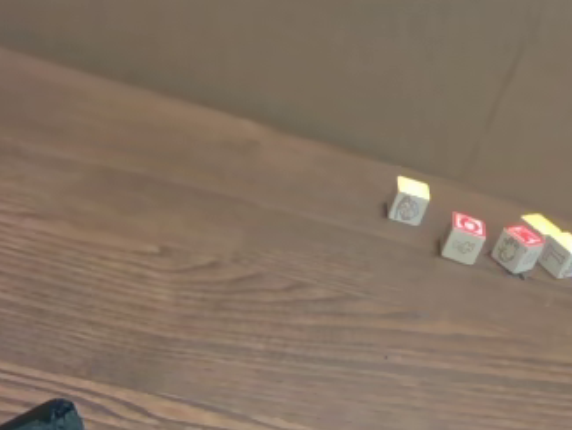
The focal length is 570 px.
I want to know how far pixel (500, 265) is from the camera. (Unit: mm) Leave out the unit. 486
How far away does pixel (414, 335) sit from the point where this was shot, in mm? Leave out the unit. 379
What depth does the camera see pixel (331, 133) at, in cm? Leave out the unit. 62.4
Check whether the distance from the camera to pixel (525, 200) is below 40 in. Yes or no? Yes
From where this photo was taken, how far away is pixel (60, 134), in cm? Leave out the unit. 49.8
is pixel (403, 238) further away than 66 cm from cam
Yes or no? No
